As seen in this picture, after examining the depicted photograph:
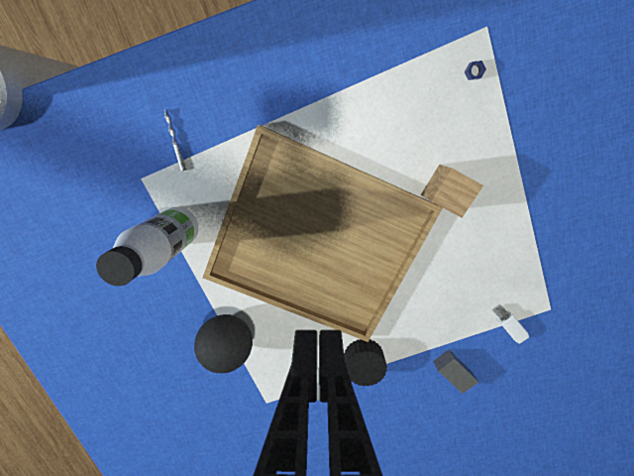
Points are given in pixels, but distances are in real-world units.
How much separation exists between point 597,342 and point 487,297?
6.47 inches

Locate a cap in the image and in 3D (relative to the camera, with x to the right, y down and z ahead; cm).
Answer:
[365,362], at (5.9, 15.2, 41.3)

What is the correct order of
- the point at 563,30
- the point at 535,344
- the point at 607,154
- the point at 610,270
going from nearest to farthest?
the point at 563,30 → the point at 607,154 → the point at 610,270 → the point at 535,344

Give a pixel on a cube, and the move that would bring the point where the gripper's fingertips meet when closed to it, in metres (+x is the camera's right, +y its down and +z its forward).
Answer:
(452, 189), offset (0.135, -0.084, 0.221)

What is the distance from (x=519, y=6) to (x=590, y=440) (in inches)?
22.52

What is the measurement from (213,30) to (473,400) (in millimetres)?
547

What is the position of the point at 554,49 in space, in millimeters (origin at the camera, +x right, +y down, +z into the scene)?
(235, -187, 333)

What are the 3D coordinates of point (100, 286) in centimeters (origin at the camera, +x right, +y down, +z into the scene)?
(-26.7, 5.9, 41.5)

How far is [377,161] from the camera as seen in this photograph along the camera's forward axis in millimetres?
366

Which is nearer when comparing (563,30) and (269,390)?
(563,30)

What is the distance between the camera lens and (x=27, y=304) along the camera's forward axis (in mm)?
424

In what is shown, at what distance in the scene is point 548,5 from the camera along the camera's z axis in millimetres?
322

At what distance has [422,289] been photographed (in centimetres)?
41.2

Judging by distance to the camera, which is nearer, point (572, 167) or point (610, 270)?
point (572, 167)

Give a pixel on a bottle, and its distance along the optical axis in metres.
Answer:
(148,246), 0.291 metres

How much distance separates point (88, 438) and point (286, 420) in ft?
1.874

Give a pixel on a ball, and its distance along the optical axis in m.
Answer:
[223,343], 0.367 m

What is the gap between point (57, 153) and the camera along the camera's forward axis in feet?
1.206

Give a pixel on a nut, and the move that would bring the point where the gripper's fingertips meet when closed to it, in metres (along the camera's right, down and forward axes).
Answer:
[480,70], offset (0.162, -0.201, 0.218)

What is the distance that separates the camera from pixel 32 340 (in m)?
0.440

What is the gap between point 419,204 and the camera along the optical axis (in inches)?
14.85

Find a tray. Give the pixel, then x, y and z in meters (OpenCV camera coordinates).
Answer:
(317,235), at (0.001, -0.003, 0.389)

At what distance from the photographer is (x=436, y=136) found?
358 mm
